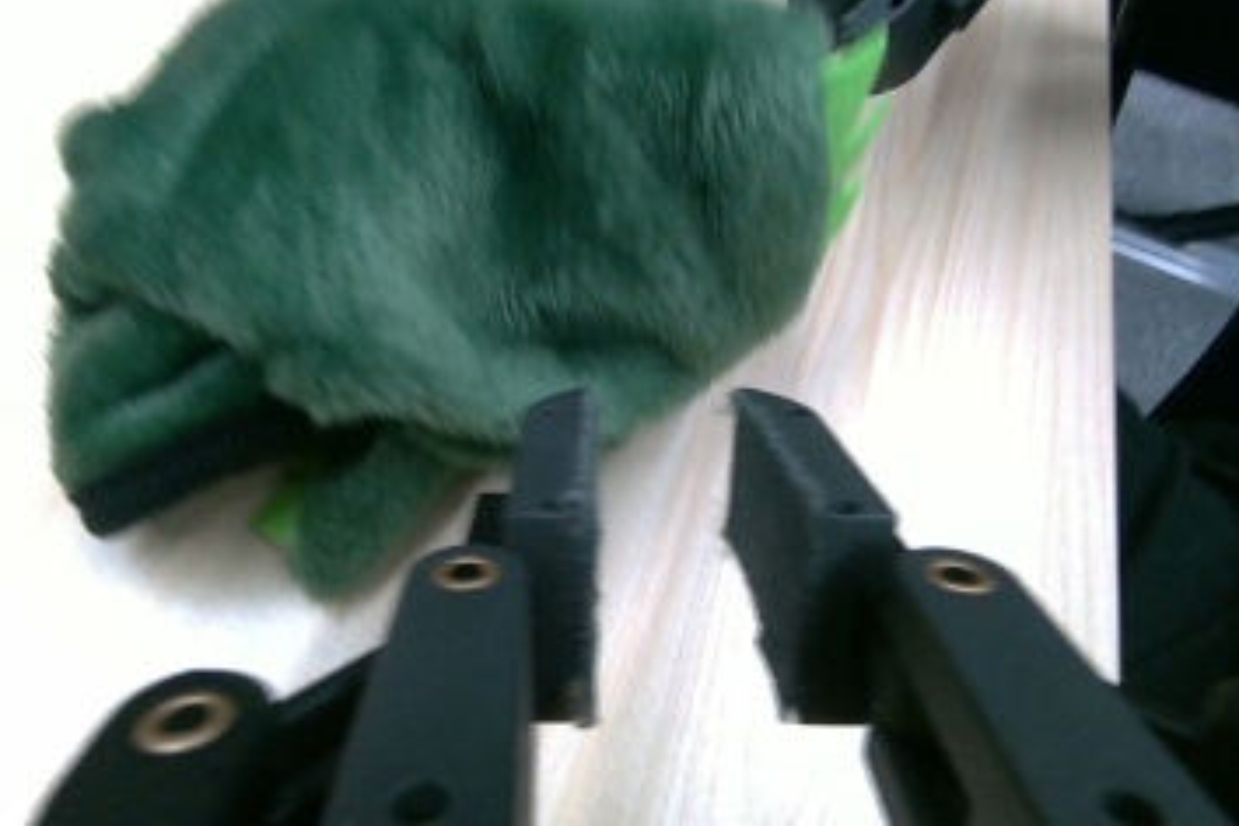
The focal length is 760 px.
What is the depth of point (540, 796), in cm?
13.8
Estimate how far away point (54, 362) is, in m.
0.14
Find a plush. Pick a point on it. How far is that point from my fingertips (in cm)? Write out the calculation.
Where the fingertips would meet: at (663, 456), depth: about 11.4 cm
Plush: at (446, 204), depth: about 13.5 cm
Ahead = object depth - fingertip depth = 13.5 - 11.4 = 2.1 cm
Right of the fingertips: about -3.7 cm
Down from the fingertips: about -4.3 cm
Straight-line distance = sqrt(ahead^2 + right^2 + down^2) = sqrt(2.1^2 + (-3.7)^2 + (-4.3)^2) = 6.0 cm
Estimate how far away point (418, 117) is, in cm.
13.2
